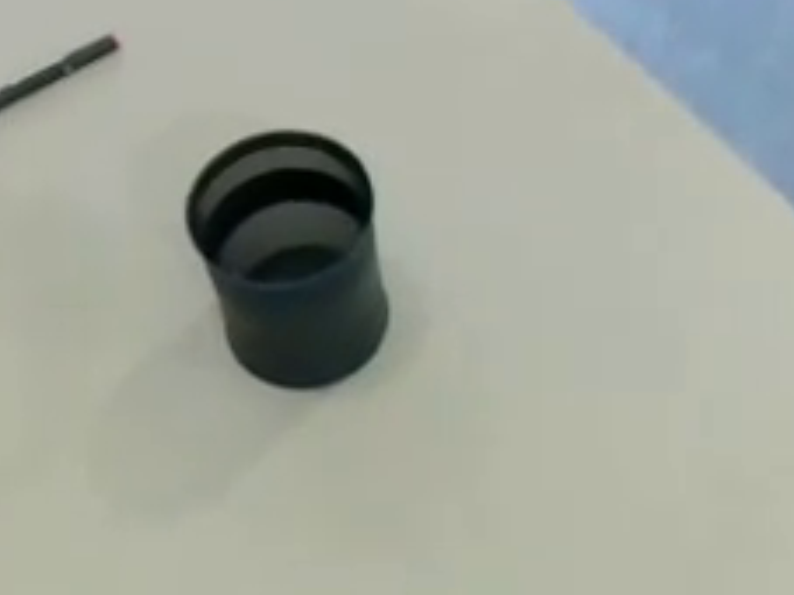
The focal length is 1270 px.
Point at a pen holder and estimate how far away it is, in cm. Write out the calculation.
Pixel: (281, 201)
Opposite edges: (253, 136), (341, 376)
Size in the image = sqrt((341 - 253)^2 + (376 - 136)^2) = 256 px
Physical size ≈ 12.0 cm
Distance = focal length * physical size / size in the image = 1270 * 12.0 / 256 = 59.5 cm
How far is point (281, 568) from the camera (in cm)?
58.1
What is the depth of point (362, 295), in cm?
56.2
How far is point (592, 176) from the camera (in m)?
0.639
